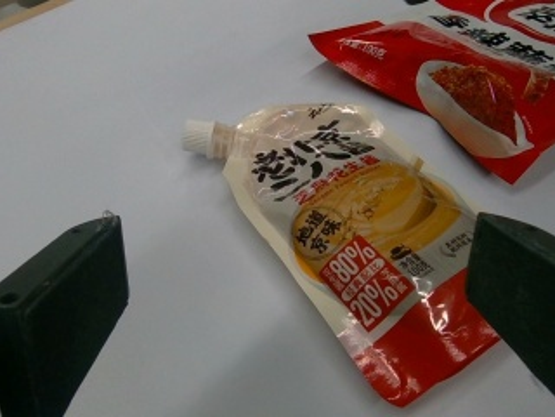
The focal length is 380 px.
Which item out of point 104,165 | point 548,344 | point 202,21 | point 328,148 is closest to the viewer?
point 548,344

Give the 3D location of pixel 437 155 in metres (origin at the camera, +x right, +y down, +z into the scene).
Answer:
(0.082, -0.027, 0.198)

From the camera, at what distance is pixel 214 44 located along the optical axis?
287 millimetres

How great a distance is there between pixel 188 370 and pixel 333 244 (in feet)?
0.246

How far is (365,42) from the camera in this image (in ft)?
0.754

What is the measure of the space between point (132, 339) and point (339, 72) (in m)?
0.201

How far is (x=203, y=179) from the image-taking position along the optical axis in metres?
0.202

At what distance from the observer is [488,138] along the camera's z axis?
18.1 centimetres

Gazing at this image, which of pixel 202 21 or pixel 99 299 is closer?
pixel 99 299

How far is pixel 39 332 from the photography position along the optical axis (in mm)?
59

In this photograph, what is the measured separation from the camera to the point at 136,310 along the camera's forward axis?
15.9 cm

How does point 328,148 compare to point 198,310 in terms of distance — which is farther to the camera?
point 328,148

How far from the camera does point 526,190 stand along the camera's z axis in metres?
0.180

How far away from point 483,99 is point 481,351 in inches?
4.79

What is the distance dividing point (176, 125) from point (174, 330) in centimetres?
13.1

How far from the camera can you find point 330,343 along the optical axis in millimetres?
144

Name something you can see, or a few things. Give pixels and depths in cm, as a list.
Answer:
- pouch (349, 235): 15.2 cm
- red packet (498, 79): 18.9 cm

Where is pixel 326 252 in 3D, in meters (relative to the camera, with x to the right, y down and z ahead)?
(0.019, 0.018, 0.152)
